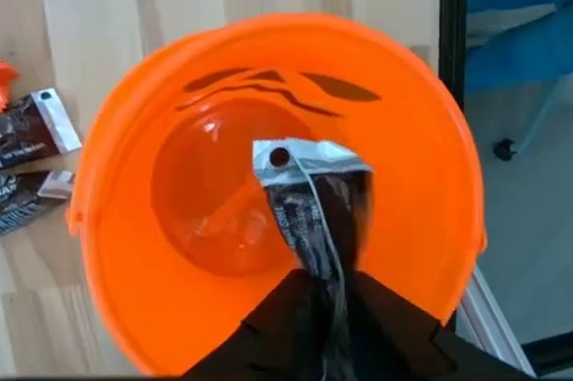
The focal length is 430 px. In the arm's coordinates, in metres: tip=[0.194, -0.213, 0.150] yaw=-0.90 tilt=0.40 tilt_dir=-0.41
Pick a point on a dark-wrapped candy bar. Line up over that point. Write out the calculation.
Dark-wrapped candy bar: at (307, 199)
Spot straight below the gripper: (219, 207)
Gap right in the picture ≈ -0.009 m, after correcting for the viewing angle (in raw pixels, the point is right of the landing spot)
Gap up in the picture ≈ 0.024 m
Picture right, in the arm's axes = (cos(yaw), sin(yaw)) = (cos(-0.90), sin(-0.90)) = (0.622, -0.783)
Picture up, in the arm's axes = (-sin(yaw), cos(yaw)) = (0.783, 0.622)
Move = gap right * picture right + gap up * picture up = -0.009 * (0.622, -0.783) + 0.024 * (0.783, 0.622) = (0.013, 0.022) m
Goal = tip + move = (0.194, -0.213) + (0.013, 0.022) = (0.207, -0.191) m
Distance to move = sqrt(0.013^2 + 0.022^2) = 0.026 m
Lined up before moving (within 0.02 m)? 0.026 >= 0.02, so no
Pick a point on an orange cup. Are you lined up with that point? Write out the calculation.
Orange cup: at (130, 276)
Spot straight below the gripper: (219, 207)
Gap right in the picture ≈ -0.050 m
Gap up in the picture ≈ -0.010 m
Picture right, in the arm's axes = (cos(yaw), sin(yaw)) = (cos(-0.90), sin(-0.90)) = (0.622, -0.783)
Picture up, in the arm's axes = (-sin(yaw), cos(yaw)) = (0.783, 0.622)
Move = gap right * picture right + gap up * picture up = -0.050 * (0.622, -0.783) + (-0.010) * (0.783, 0.622) = (-0.039, 0.033) m
Goal = tip + move = (0.194, -0.213) + (-0.039, 0.033) = (0.155, -0.180) m
Distance to move = sqrt((-0.039)^2 + 0.033^2) = 0.051 m
Lined up (within 0.02 m)? 0.051 >= 0.02, so no
